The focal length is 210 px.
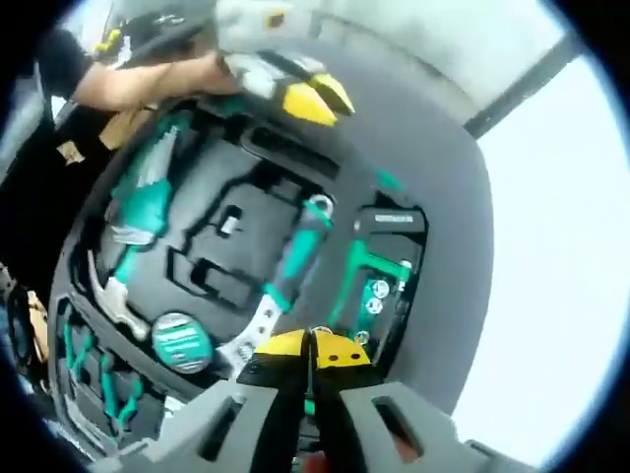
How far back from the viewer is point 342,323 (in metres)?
0.171

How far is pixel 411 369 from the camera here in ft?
0.603

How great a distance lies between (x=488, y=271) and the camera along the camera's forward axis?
28.7 cm

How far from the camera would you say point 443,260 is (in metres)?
0.236

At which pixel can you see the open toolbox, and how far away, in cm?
[236,246], 16.6 cm

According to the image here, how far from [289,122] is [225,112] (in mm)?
78

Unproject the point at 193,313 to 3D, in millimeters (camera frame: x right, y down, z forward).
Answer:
(-97, 63, 139)

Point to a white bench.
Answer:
(561,256)

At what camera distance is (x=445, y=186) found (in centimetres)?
28.5

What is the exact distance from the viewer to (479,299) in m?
0.260

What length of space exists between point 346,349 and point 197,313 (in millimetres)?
122

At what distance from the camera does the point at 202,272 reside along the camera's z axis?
15.2cm

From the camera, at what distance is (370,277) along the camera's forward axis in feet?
0.623

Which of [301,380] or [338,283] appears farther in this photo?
[338,283]

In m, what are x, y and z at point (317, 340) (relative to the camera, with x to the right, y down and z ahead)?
(0.002, 0.052, 0.095)

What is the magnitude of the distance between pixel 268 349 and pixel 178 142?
8.46 inches

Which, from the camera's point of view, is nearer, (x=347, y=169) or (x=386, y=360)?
(x=386, y=360)

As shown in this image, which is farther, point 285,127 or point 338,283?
point 285,127

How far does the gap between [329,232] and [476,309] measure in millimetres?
295
